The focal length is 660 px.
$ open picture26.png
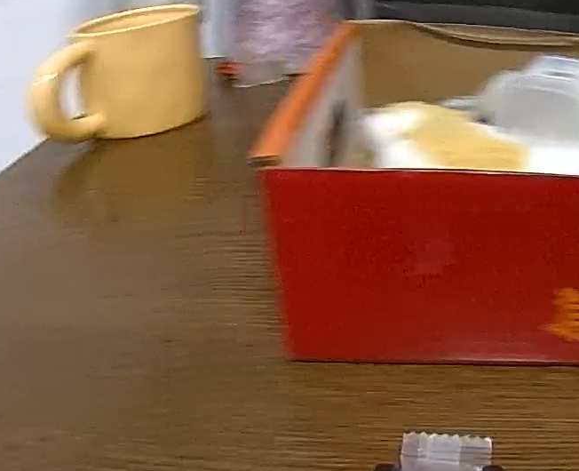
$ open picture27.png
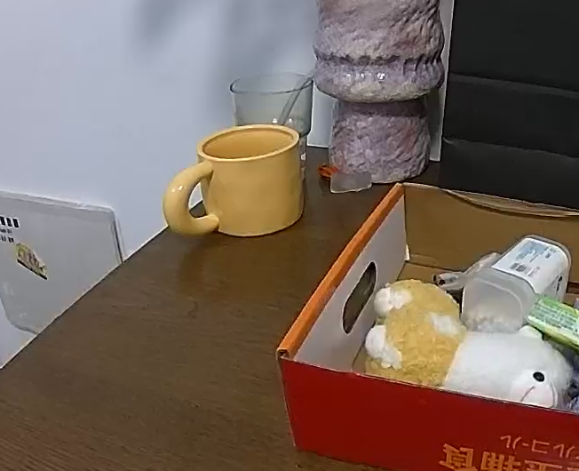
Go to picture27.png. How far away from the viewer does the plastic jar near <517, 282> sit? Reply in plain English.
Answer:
Somewhere near 38.5 centimeters.
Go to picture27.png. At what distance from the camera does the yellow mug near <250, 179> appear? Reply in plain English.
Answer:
About 58.7 centimeters.
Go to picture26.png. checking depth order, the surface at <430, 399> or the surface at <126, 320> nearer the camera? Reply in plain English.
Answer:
The surface at <430, 399> is the nearer one.
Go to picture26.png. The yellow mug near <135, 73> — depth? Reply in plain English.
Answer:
About 43.1 centimeters.
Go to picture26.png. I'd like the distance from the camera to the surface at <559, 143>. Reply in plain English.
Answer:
24.4 centimeters from the camera.
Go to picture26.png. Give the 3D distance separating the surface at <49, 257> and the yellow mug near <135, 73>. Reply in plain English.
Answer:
Best guess: 16.9 centimeters.
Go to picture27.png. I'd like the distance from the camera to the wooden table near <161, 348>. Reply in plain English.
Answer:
It's about 47.4 centimeters away.
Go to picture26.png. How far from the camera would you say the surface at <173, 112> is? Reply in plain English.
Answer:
I'd estimate 45.4 centimeters.
